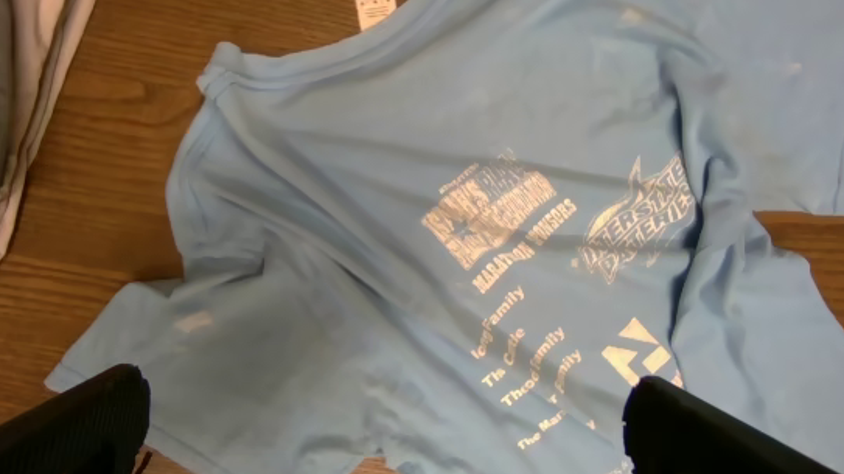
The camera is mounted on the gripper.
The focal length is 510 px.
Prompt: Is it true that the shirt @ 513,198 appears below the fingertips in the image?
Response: No.

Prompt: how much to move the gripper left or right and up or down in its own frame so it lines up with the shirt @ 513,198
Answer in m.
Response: 0.084 metres right, then 0.070 metres down.

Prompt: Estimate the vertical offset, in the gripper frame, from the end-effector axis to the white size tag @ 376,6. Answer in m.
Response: 0.050 metres up.

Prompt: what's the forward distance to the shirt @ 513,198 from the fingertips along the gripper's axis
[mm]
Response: 247 millimetres.

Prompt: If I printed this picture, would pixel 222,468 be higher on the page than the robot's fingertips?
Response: No.

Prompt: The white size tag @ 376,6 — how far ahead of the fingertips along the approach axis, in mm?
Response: 291 millimetres.

